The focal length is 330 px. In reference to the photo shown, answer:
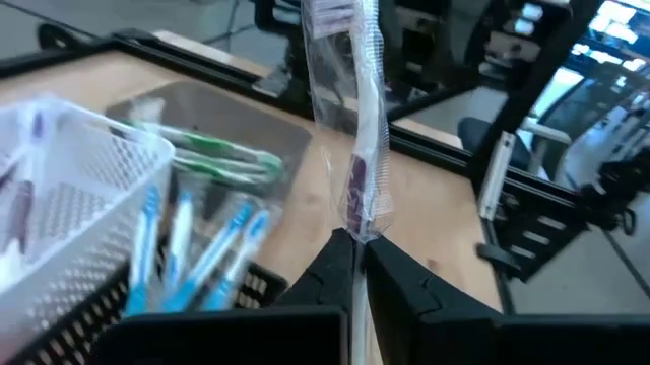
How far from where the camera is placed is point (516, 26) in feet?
0.645

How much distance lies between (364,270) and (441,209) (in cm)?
44.5

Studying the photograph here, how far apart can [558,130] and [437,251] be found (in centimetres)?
166.2

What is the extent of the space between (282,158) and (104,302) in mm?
259

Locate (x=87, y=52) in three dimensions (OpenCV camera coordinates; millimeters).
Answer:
(-417, -233, 566)

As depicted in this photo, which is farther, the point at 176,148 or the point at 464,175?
the point at 464,175

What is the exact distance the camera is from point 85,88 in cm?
49.5

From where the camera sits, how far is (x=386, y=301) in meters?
0.078

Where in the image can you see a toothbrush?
[358, 121]

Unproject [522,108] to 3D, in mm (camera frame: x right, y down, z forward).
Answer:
(311, -123, 521)

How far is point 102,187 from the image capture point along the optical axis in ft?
1.143

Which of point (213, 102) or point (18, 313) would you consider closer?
point (18, 313)

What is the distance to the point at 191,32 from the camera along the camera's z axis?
3.200m

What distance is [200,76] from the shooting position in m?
0.618

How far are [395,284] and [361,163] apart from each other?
4.0cm

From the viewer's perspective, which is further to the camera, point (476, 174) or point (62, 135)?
point (476, 174)

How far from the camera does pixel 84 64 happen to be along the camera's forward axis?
21.60 inches

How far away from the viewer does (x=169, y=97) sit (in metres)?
0.414
